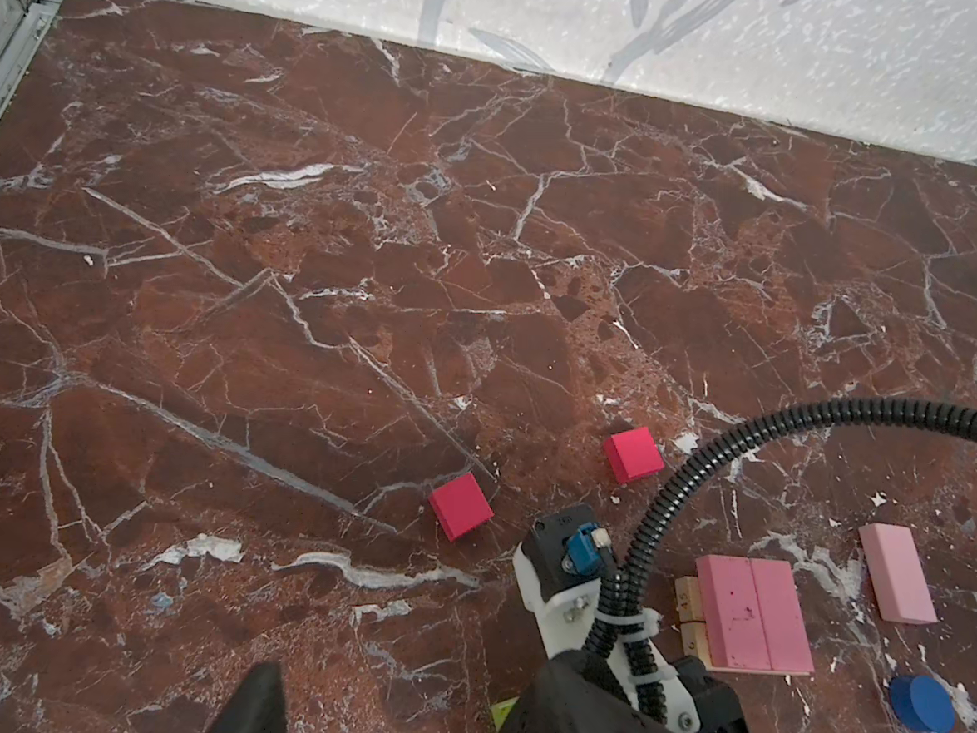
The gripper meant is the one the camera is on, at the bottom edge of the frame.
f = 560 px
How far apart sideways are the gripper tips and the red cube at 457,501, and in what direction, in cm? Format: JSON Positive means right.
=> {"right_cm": 2.9}
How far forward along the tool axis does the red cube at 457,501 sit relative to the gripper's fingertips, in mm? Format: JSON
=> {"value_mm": 224}
